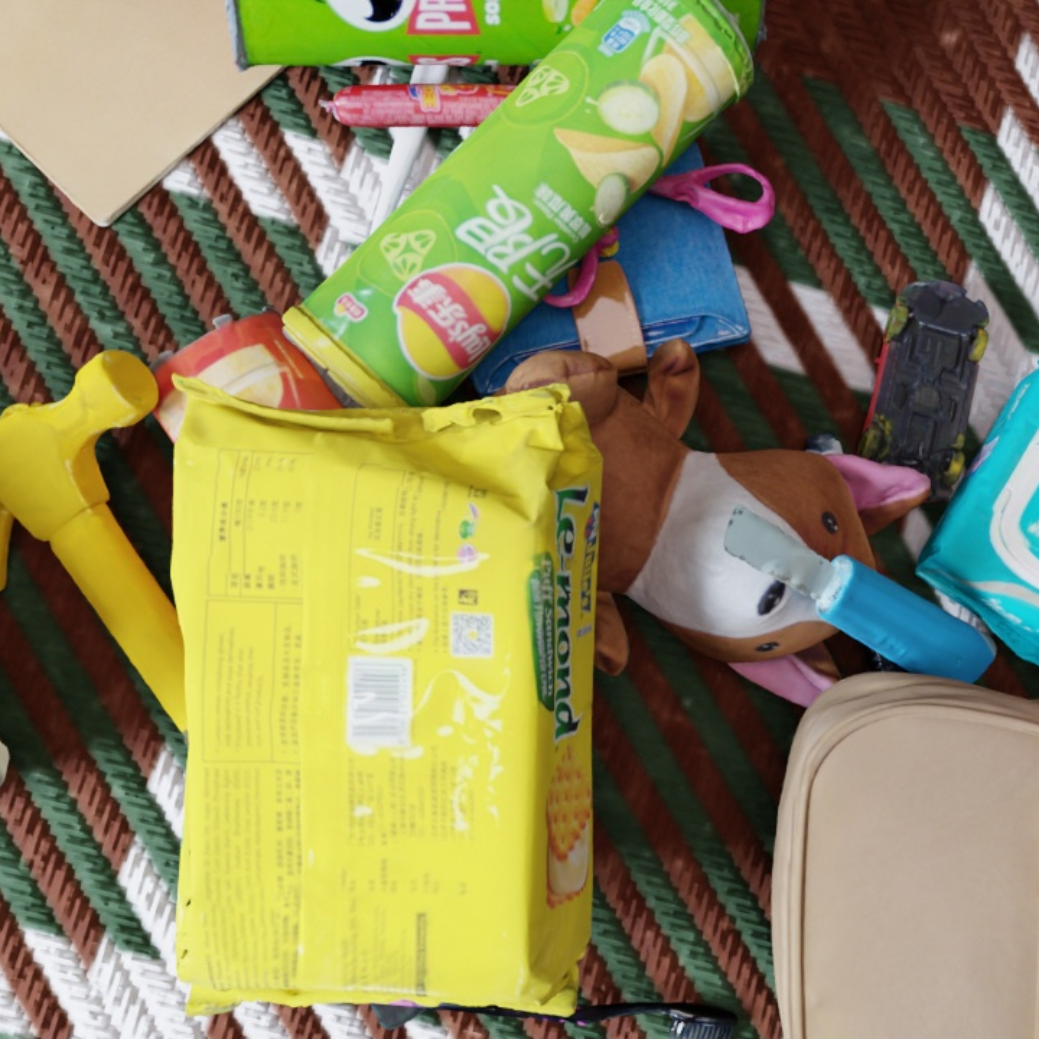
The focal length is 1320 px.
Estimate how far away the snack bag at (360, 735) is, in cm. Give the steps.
Edges: (384, 411), (384, 1003)
Actual size ≈ 22.0 cm
Apparent size = 1003 - 411 = 592 px
Distance from the camera = focal length × actual size / apparent size = 1320 × 22.0 / 592 = 49.1 cm
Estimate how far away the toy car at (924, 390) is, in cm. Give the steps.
Edges: (950, 282), (911, 468)
Actual size ≈ 9.1 cm
Apparent size = √((950 - 911)² + (468 - 282)²) = 190 px
Distance from the camera = focal length × actual size / apparent size = 1320 × 9.1 / 190 = 63.2 cm
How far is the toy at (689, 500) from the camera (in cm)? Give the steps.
Edges: (513, 371), (835, 679)
Actual size ≈ 19.0 cm
Apparent size = √((835 - 513)² + (679 - 371)²) = 446 px
Distance from the camera = focal length × actual size / apparent size = 1320 × 19.0 / 446 = 56.2 cm
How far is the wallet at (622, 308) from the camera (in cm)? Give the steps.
Edges: (471, 378), (746, 305)
Actual size ≈ 13.2 cm
Apparent size = √((746 - 471)² + (378 - 305)²) = 285 px
Distance from the camera = focal length × actual size / apparent size = 1320 × 13.2 / 285 = 61.1 cm
